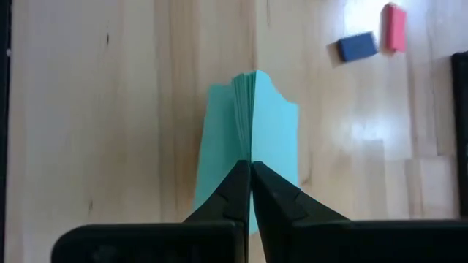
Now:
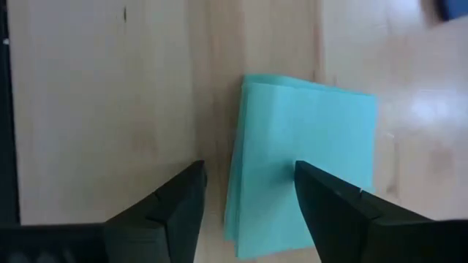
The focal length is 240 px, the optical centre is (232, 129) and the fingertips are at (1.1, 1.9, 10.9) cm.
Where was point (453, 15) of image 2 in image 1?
[348, 58]
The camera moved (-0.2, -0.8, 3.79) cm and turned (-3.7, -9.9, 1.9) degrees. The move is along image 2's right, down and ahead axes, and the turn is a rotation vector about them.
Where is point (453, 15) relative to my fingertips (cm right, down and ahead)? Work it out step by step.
Match in image 1: (348, 58)
Lens distortion: small
With the camera's turn undone = (348, 58) rotated by (3.7, 9.9, -1.9) degrees = (405, 27)
Disparity in x = 405 - 453 = -48 px
Pixels from centre = 405 - 232 = 173 px
Depth = (focal length * move right - pixels from centre * move ahead) / disparity = (240 * (-0.2) - 173 * 3.79) / (-48) = (-48 - 655.67) / (-48) = -703.67 / (-48) = 14.7 cm
Right of the camera ~ 13.7 cm
Down from the camera ~ -7.1 cm
From the fingertips = (right, down, depth) - fingertips = (13.7, -7.1, 14.7) - (1.1, 1.9, 10.9) = (12.6, -9.0, 3.8) cm
Between the fingers? no
